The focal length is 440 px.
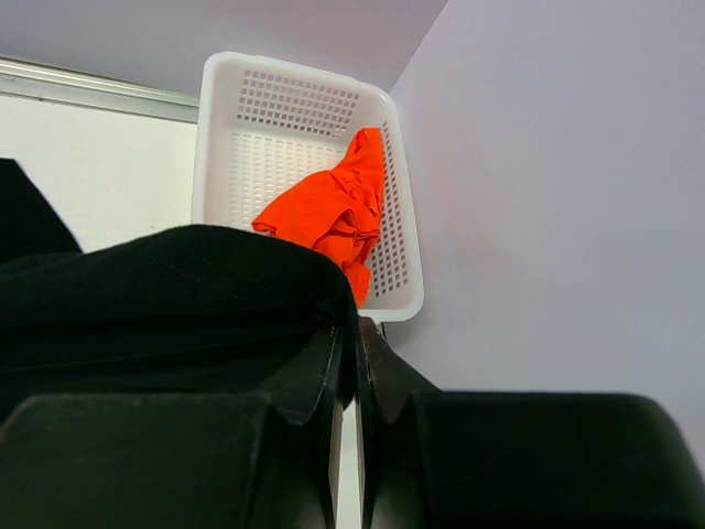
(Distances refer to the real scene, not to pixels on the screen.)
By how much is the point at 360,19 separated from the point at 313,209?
243 millimetres

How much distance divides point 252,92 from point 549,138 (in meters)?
0.390

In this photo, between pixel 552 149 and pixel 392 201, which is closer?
pixel 552 149

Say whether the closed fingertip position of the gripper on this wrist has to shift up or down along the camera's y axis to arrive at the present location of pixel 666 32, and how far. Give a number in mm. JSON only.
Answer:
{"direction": "up", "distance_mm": 179}

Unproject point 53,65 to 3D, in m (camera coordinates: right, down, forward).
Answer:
(-0.384, -0.256, 0.558)

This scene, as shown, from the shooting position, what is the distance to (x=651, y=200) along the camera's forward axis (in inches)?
11.98

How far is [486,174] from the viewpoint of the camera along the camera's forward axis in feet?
1.512

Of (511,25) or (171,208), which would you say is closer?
(511,25)

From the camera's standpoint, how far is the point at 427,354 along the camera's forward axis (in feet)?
1.829

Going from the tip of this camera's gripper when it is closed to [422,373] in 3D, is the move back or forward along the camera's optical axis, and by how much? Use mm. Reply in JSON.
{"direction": "back", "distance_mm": 58}

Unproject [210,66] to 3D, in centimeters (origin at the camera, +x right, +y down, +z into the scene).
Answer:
(-16.9, -24.1, 52.9)

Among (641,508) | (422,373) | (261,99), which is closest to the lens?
(641,508)

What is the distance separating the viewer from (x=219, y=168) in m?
0.583

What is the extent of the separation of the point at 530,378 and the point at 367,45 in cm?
45.4

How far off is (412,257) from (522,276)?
0.149 m

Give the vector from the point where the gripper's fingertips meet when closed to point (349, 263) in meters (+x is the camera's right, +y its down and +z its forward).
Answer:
(0.001, -0.019, 0.391)

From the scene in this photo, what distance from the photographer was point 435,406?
0.038 metres

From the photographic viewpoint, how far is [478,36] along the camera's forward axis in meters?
0.471

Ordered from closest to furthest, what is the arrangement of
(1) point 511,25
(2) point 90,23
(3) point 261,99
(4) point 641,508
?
(4) point 641,508
(1) point 511,25
(2) point 90,23
(3) point 261,99

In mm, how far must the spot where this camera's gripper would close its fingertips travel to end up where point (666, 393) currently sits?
273

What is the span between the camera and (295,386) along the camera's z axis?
8.3cm

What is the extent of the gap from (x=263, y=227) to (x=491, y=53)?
334 millimetres

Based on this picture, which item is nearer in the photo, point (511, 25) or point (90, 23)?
point (511, 25)

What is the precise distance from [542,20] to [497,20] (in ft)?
0.213

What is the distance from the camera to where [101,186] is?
20.80 inches

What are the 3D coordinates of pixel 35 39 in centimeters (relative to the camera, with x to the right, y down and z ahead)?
(-37.8, -27.0, 51.9)

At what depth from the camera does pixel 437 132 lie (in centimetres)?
54.2
